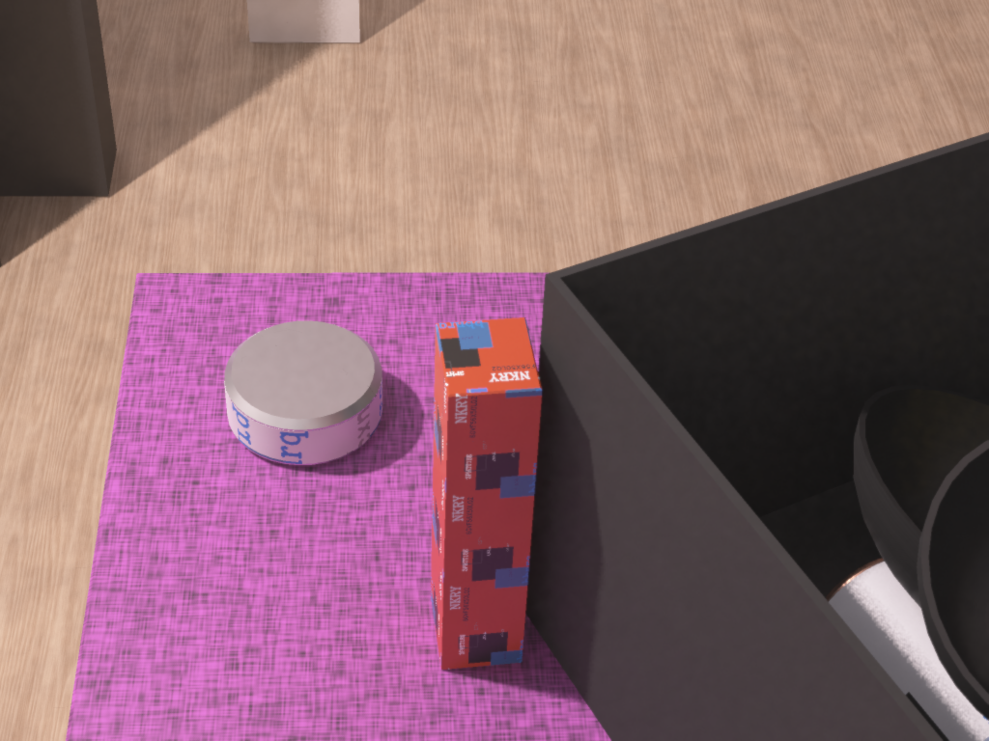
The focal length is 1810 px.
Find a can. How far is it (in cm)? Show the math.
Pixel: (303, 393)
Edges: (225, 392), (381, 392)
Apparent size = 381 − 225 = 156 px
Actual size ≈ 8.3 cm
Distance = focal length × actual size ÷ apparent size = 1810 × 8.3 ÷ 156 = 96.3 cm
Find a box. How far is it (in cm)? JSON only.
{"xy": [483, 488], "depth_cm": 79.2}
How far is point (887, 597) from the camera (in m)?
0.834
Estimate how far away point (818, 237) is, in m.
0.823
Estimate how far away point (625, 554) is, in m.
0.771
